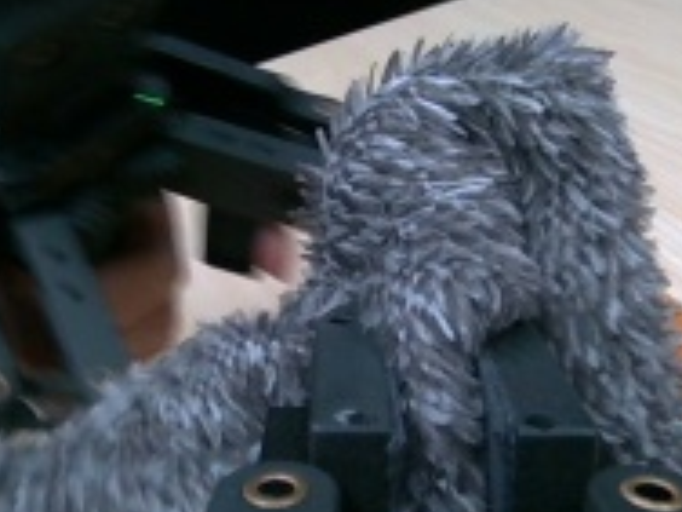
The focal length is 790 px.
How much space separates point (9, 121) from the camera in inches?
6.79

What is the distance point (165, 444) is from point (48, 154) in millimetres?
107

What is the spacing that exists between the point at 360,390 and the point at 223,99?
139 millimetres

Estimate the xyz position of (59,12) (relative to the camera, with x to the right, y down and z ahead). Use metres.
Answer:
(-0.057, -0.049, 0.162)

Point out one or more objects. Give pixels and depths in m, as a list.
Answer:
- grey cover [513, 179]: 0.096 m

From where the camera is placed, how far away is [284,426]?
0.278 ft

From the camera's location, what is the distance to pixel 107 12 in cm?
17.2

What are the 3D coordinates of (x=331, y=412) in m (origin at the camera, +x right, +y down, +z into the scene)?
(-0.001, 0.015, 0.076)

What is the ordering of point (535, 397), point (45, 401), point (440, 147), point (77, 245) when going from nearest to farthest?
1. point (535, 397)
2. point (440, 147)
3. point (45, 401)
4. point (77, 245)

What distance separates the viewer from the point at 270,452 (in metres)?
0.081

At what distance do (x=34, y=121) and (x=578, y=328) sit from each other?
5.29 inches

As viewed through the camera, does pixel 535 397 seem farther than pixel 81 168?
No

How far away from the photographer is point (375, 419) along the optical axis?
7.5 centimetres

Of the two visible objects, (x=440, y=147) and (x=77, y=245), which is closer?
(x=440, y=147)

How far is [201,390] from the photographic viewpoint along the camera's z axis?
0.303ft

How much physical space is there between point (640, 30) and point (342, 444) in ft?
1.674

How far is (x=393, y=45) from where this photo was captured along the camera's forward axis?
0.565 meters

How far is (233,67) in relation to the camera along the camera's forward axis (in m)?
0.204
